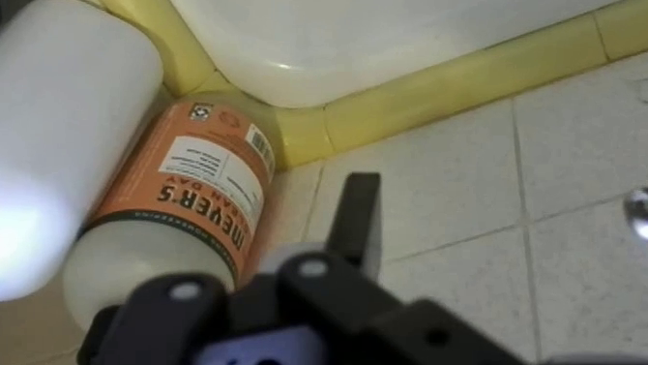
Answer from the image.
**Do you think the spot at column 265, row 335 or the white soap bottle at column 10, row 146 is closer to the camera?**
spot at column 265, row 335

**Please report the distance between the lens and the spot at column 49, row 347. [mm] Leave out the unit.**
388

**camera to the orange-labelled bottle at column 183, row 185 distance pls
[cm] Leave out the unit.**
31.4

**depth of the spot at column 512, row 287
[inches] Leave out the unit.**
10.2

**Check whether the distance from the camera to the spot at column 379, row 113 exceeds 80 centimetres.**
no

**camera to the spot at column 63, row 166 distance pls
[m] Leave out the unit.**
0.287

